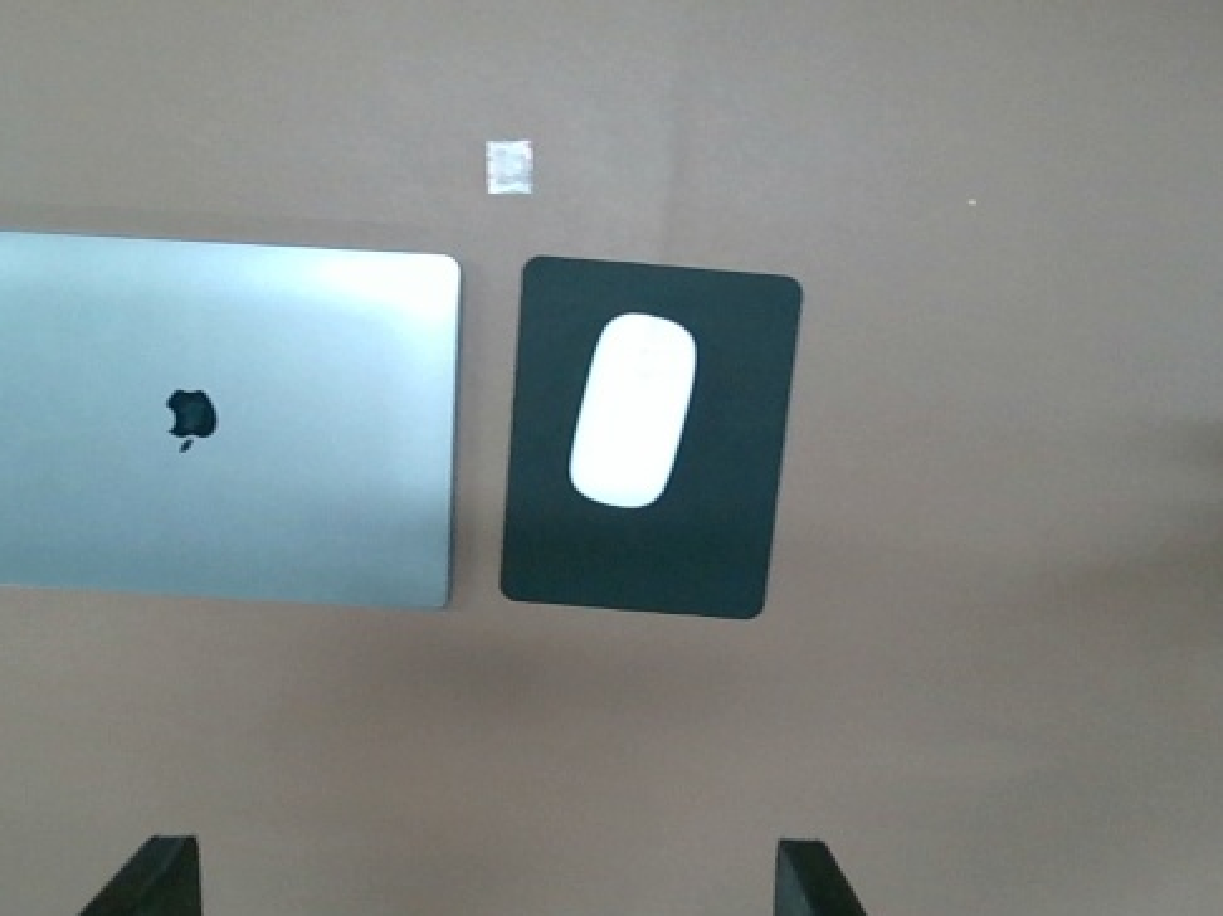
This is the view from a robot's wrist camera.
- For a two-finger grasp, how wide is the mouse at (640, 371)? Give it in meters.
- 0.061 m
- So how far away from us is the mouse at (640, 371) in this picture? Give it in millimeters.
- 576 mm
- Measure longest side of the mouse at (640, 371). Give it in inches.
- 4.5 in
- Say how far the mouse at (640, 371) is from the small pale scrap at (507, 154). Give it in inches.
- 5.7 in
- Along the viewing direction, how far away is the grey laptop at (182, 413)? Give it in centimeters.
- 57.5 cm
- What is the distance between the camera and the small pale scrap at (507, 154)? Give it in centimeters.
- 55.4 cm
